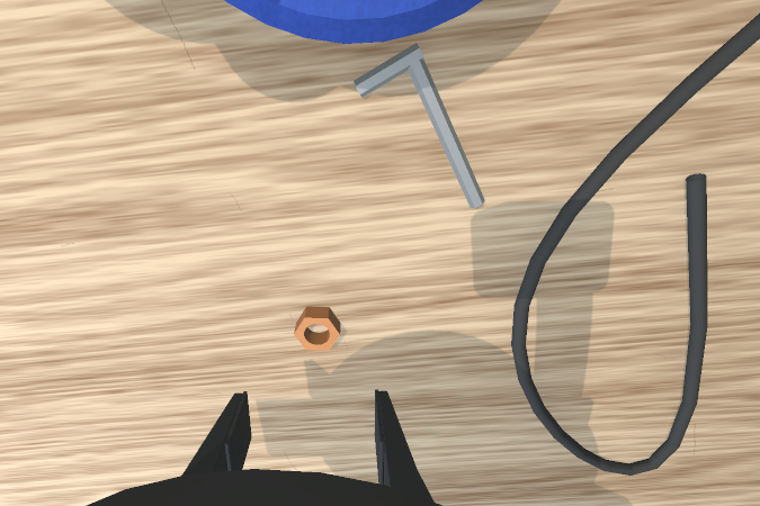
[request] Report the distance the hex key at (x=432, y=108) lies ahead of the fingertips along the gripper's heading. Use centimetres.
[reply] 2.4
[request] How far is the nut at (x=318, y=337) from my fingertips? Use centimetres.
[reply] 3.9
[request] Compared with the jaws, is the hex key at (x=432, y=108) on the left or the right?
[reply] right
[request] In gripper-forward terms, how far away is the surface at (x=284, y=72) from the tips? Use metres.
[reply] 0.027
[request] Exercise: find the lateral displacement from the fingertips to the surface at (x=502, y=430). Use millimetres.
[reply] 69 right
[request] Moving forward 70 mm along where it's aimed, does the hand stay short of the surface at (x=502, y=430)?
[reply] No
